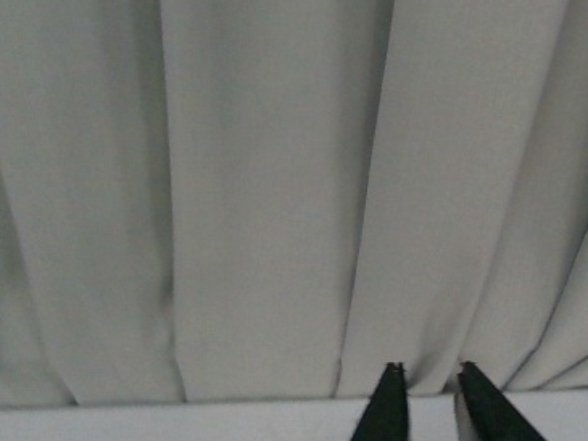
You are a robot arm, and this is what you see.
The surface at (575,155) is at a depth of 31 centimetres.
Measured from the camera, the surface at (181,358) is 40 centimetres away.
The depth of the surface at (508,293) is 35 centimetres.
The real-world distance between the surface at (153,436) and the surface at (477,73) is approximately 30 centimetres.
